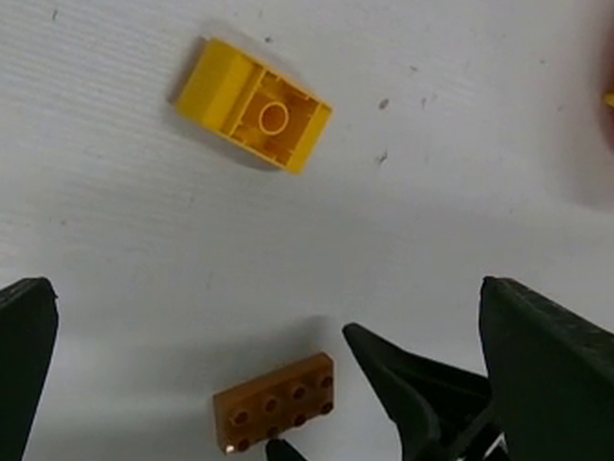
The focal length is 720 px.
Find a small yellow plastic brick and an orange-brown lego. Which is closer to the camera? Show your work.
Small yellow plastic brick: pixel (234, 94), depth: about 26.8 cm
Orange-brown lego: pixel (271, 405), depth: about 34.6 cm
Comparison: 26.8 < 34.6
Closer to the camera: small yellow plastic brick
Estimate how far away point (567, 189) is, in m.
0.431
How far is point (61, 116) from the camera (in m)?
0.256
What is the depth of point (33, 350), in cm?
13.9
